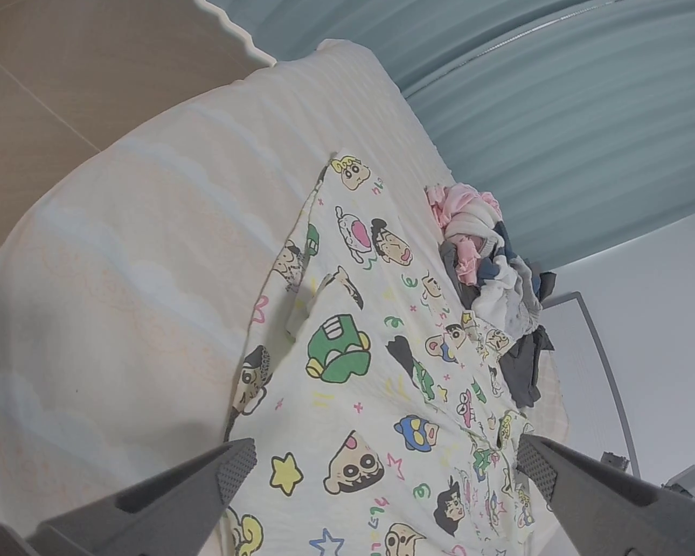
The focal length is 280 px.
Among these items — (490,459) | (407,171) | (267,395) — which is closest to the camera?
(267,395)

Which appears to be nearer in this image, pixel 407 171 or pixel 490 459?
pixel 490 459

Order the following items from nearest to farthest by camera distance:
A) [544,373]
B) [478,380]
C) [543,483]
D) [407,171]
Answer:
[543,483] → [478,380] → [407,171] → [544,373]

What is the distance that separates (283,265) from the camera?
194 millimetres

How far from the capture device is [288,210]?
8.81 inches

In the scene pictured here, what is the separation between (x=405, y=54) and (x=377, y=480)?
4.885 feet

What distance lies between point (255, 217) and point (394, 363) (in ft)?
0.47

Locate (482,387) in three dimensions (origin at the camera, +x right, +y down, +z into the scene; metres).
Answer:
(0.216, 0.176, 0.396)

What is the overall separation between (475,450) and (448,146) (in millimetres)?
1463

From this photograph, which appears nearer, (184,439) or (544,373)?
(184,439)

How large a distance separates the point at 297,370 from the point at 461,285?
445 millimetres

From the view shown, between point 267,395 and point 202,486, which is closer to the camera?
point 202,486

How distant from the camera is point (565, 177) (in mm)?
1314

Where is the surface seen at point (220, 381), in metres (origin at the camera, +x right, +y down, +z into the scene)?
(-0.063, 0.049, 0.127)

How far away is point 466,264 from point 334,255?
1.170ft

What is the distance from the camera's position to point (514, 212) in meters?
1.59

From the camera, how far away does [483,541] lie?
0.21 metres

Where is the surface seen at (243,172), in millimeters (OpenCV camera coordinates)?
(-80, -80, 204)

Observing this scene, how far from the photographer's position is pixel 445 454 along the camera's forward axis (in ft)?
0.74

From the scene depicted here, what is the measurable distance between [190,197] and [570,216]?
82.32 inches

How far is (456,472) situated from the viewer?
0.23m

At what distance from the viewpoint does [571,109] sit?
1.03 meters

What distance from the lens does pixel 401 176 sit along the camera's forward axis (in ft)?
1.70
